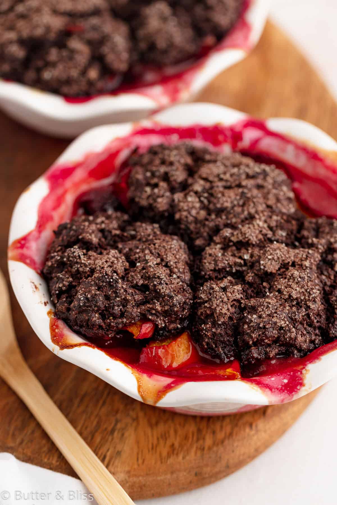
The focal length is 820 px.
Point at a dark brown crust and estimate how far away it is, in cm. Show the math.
Location: (118, 276)
Opposite edges: (46, 259), (191, 293)
Size in pixels = √((191 - 46)² + (293 - 259)²) = 149 px
True size ≈ 5.5 cm
Distance = focal length · true size / size in pixels = 820 · 5.5 / 149 = 30.3 cm
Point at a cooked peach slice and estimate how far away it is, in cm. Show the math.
Location: (170, 353)
Opposite edges: (139, 358), (195, 349)
Size in pixels = √((195 - 139)² + (358 - 349)²) = 57 px
True size ≈ 2.1 cm
Distance = focal length · true size / size in pixels = 820 · 2.1 / 57 = 30.2 cm
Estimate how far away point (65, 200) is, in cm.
34.3
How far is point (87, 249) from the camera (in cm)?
31.6
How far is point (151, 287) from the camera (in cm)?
30.2
